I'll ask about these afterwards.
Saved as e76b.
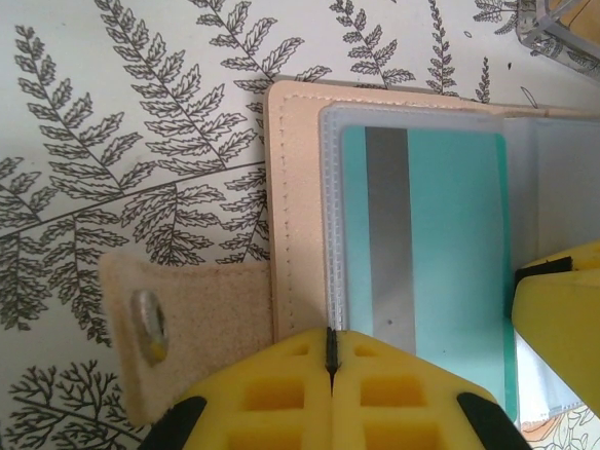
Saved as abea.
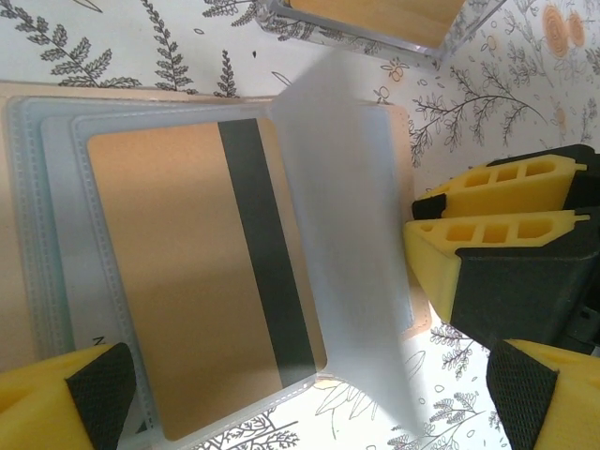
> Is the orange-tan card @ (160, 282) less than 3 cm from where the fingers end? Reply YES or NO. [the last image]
NO
